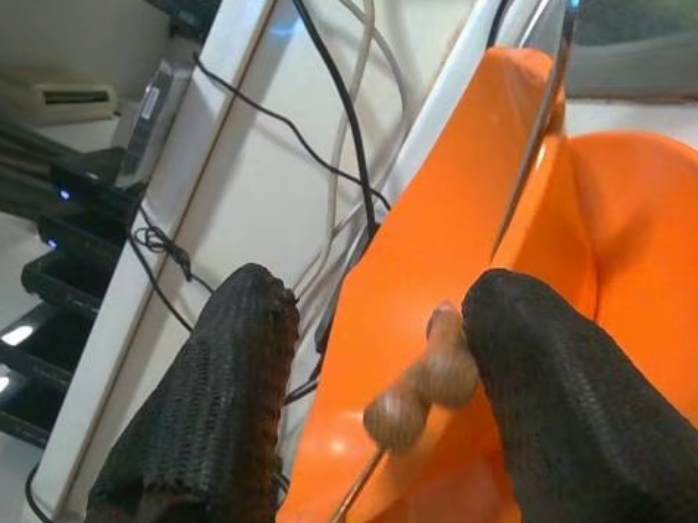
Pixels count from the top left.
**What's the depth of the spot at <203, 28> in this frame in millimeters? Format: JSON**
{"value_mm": 584}

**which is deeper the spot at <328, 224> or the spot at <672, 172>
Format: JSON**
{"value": "spot at <328, 224>"}

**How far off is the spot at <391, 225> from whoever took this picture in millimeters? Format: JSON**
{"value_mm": 324}

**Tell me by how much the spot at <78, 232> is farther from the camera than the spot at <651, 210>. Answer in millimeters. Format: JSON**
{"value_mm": 451}

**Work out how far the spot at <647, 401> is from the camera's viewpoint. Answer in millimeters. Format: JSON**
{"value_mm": 67}

